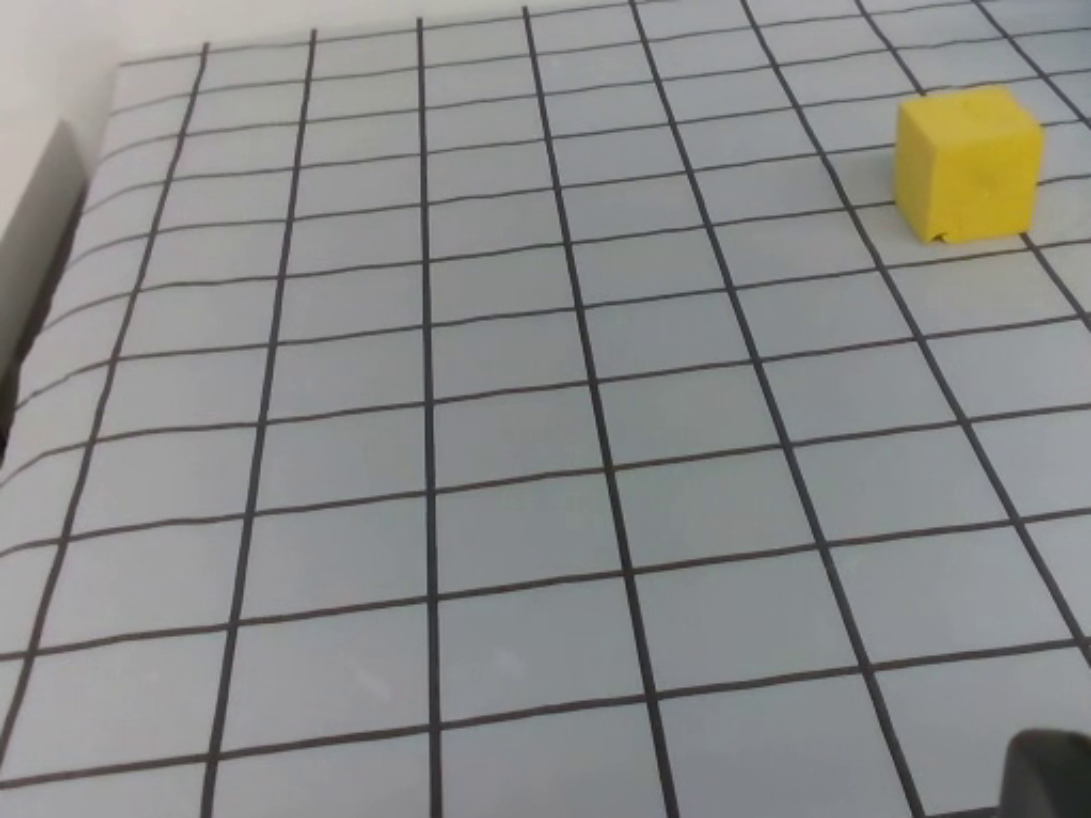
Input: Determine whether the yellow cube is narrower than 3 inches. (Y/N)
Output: Y
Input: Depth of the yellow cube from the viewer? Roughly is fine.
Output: 17 inches
